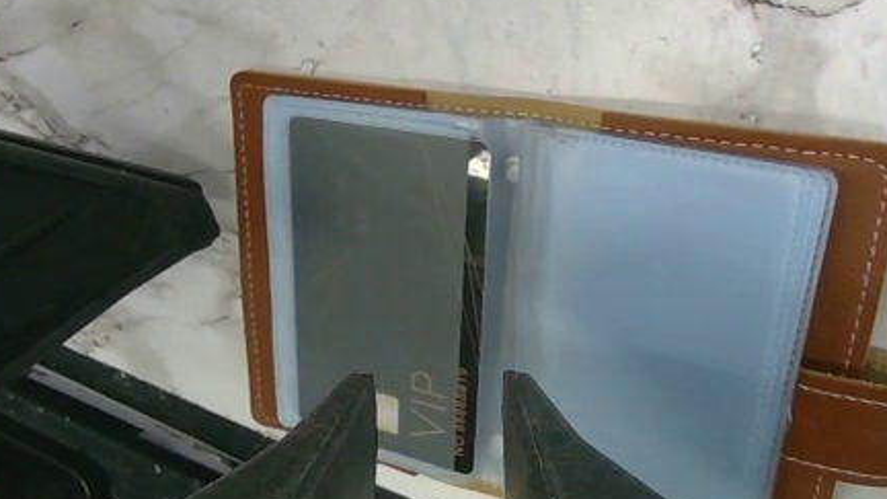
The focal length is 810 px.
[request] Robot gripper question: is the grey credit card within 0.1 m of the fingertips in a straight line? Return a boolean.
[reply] True
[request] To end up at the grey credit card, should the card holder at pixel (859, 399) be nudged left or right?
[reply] Left
